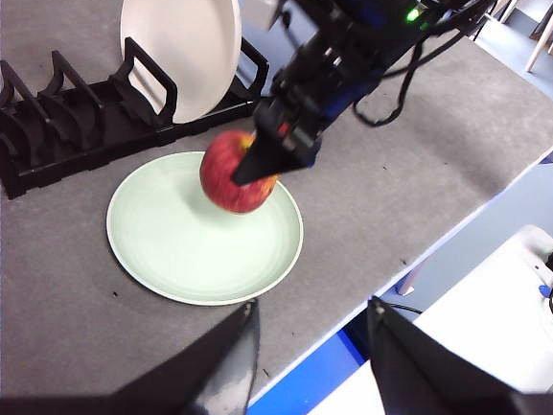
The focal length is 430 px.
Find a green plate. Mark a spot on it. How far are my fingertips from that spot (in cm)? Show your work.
Where the fingertips would meet: pixel (313, 311), depth: about 13.3 cm
Green plate: pixel (183, 253), depth: about 44.8 cm
Forward = object depth - fingertip depth = 44.8 - 13.3 = 31.5 cm
Right of the fingertips: about -13.4 cm
Down from the fingertips: about 0.4 cm
Straight-line distance = sqrt(forward^2 + right^2 + down^2) = sqrt(31.5^2 + (-13.4)^2 + 0.4^2) = 34.2 cm
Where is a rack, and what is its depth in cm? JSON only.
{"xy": [86, 128], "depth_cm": 49.5}
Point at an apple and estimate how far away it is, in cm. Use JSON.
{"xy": [219, 173], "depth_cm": 41.7}
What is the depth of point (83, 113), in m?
0.52
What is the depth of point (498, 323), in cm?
51.0
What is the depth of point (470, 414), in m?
0.07
